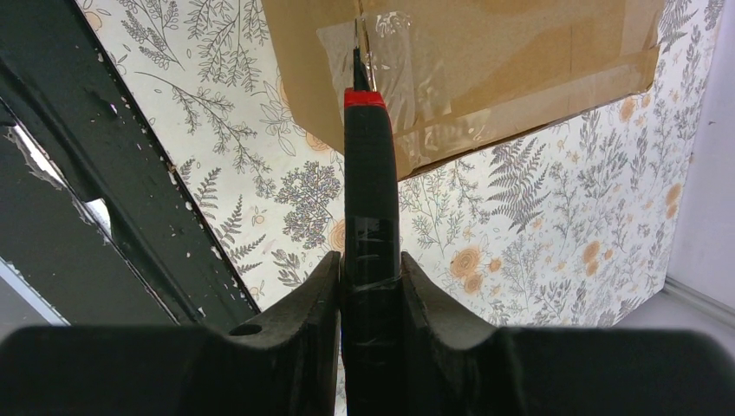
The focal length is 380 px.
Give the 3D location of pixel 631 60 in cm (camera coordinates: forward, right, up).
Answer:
(21.8, 15.3, 8.9)

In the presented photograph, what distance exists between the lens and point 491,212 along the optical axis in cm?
45.6

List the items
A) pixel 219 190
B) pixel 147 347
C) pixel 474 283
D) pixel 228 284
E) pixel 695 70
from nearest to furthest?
pixel 147 347 < pixel 219 190 < pixel 228 284 < pixel 474 283 < pixel 695 70

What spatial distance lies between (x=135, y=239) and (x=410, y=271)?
0.26 meters

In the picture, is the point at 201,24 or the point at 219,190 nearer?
the point at 201,24

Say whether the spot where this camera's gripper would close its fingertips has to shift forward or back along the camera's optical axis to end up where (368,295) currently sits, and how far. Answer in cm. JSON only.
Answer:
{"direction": "back", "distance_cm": 4.3}

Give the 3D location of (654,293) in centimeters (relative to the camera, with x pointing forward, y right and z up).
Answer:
(77.8, 59.5, -17.0)

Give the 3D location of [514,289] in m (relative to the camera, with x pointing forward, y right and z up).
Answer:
(0.541, 0.208, -0.112)

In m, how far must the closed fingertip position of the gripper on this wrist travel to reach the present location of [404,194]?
0.24

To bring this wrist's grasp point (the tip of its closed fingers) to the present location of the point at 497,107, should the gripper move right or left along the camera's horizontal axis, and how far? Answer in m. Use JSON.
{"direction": "right", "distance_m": 0.065}

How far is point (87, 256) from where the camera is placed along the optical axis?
10.78 inches

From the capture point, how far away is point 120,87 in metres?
0.25

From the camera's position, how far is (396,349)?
0.10m

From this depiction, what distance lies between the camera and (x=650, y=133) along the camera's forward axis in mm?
543

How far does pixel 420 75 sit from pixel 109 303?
0.29 meters

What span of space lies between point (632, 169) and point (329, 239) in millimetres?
481

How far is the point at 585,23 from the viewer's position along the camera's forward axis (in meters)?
0.19

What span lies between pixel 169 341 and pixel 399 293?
0.261 ft

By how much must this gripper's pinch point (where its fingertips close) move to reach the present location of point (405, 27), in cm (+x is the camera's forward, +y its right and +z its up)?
(0.4, 1.5, 9.4)

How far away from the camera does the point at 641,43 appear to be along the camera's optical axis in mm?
216

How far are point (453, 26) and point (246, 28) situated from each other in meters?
0.17

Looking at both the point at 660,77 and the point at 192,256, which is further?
the point at 660,77

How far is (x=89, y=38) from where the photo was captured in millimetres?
230

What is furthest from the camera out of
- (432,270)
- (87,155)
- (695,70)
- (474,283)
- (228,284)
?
(695,70)

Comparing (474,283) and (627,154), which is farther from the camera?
(627,154)

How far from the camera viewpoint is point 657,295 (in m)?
0.79

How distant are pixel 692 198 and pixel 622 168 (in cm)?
25.9
